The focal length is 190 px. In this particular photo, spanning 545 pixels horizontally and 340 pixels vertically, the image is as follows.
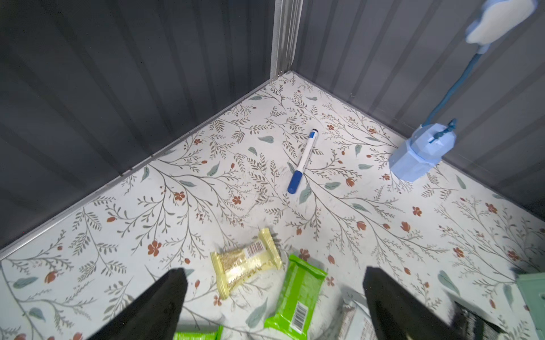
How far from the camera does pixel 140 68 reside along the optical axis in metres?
0.293

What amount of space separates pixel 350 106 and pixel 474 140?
0.241m

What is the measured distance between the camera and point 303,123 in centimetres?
41.7

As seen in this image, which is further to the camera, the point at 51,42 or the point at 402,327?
the point at 51,42

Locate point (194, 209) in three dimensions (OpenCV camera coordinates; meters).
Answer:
(-0.120, 0.058, 0.298)

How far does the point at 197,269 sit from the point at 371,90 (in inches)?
19.20

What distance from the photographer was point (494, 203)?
1.152 ft

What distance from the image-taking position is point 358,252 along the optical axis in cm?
28.6

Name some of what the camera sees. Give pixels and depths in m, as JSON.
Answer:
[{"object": "yellow packet", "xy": [246, 265], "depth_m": 0.244}, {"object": "blue-capped pen", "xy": [304, 160], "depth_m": 0.345}]

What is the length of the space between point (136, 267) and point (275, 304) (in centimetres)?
18.8

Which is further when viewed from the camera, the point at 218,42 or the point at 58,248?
the point at 218,42

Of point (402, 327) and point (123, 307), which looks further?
point (123, 307)

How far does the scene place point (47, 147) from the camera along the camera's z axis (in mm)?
260

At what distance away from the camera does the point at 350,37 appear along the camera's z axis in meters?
0.416

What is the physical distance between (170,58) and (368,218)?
1.363 ft

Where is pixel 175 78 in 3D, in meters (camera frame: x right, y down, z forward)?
(-0.175, -0.156, 0.347)

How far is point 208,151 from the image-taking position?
1.169 feet

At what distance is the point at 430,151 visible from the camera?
30.0 centimetres
